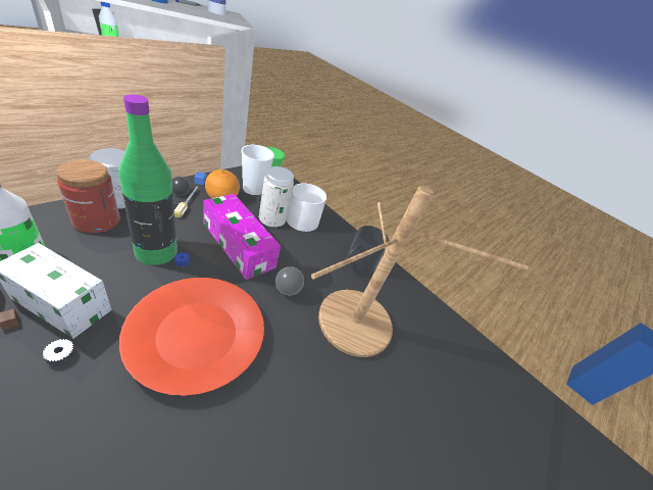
The estimated distance from the cup located at (255, 167) to the cube located at (9, 319) is five hundred thirty-three millimetres.
The distance from the camera to the mug located at (360, 246) comes out to six hundred ninety-four millimetres.
Along the camera's viewing axis, the gear located at (59, 352) is four hundred forty-six millimetres out.
Of the point at (71, 170) and the point at (28, 308), the one with the larger depth is the point at (71, 170).
The distance between the lens and the cup located at (255, 167) is seven hundred ninety-eight millimetres.
In this image, the depth of the cube located at (9, 319) is roughly four hundred fifty-nine millimetres.
distance from the mug located at (360, 246) to the gear located at (59, 352) is roughly five hundred thirty-five millimetres
The estimated distance from the point at (71, 170) to the point at (86, 386) is three hundred seventy-four millimetres.
